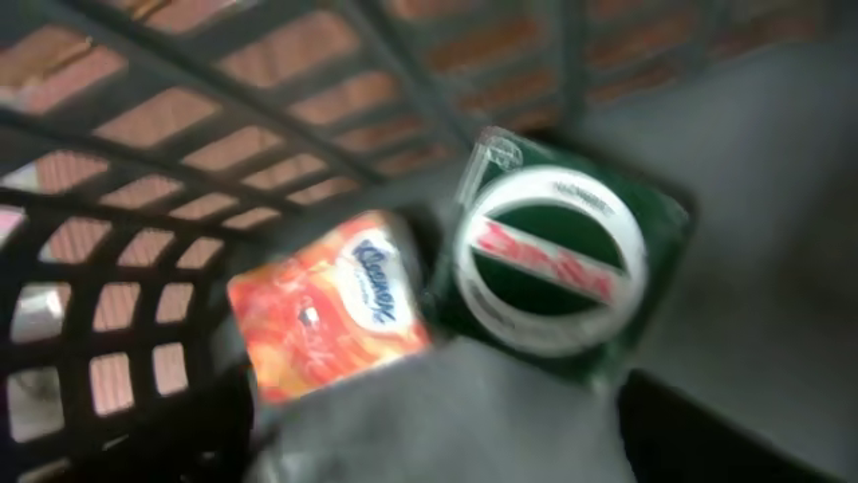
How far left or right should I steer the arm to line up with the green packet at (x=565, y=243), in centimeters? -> 4.1 cm right.
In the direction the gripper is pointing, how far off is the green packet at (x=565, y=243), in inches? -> 1.9 in.
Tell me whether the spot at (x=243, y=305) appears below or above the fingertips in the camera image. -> Above.
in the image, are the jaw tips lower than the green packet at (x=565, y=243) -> Yes.
